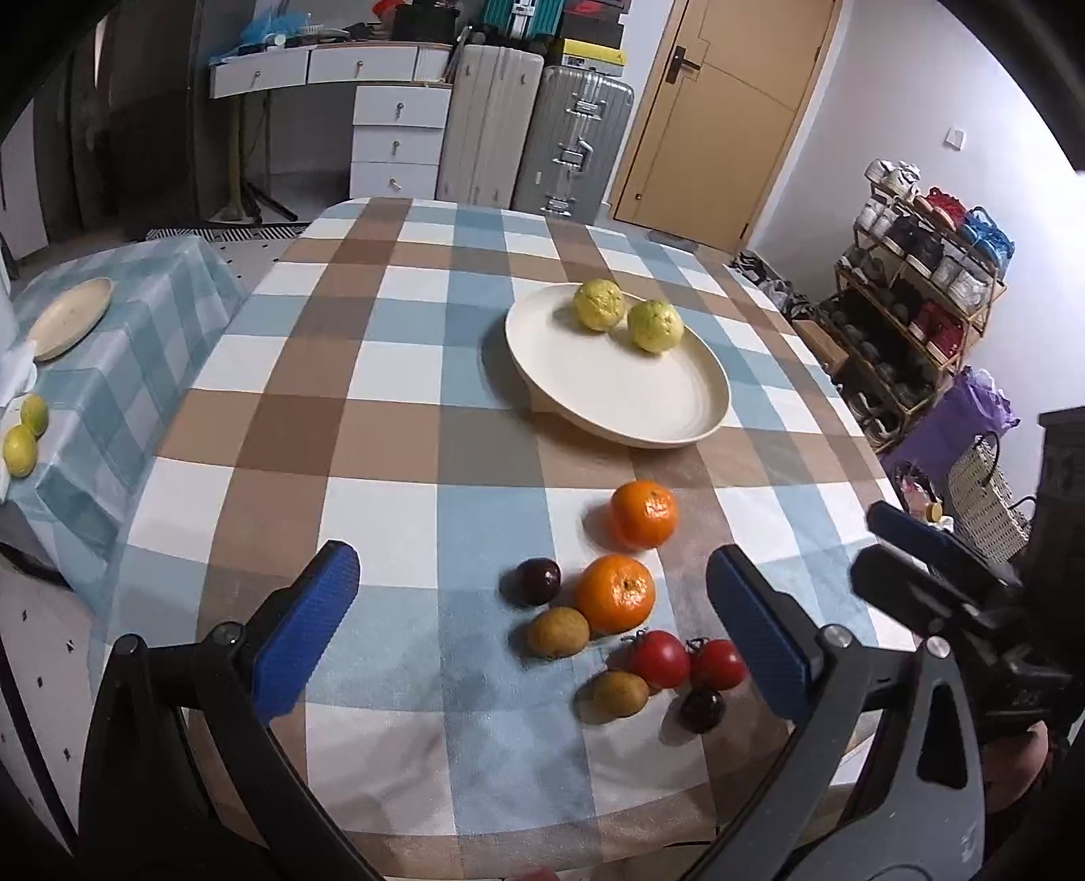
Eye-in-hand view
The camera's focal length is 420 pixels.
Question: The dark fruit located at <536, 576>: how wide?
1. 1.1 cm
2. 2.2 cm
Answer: 2

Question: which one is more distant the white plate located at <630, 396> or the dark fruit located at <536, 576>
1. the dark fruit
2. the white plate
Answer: 2

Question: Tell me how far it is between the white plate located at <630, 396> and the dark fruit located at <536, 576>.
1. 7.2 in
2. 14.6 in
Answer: 1

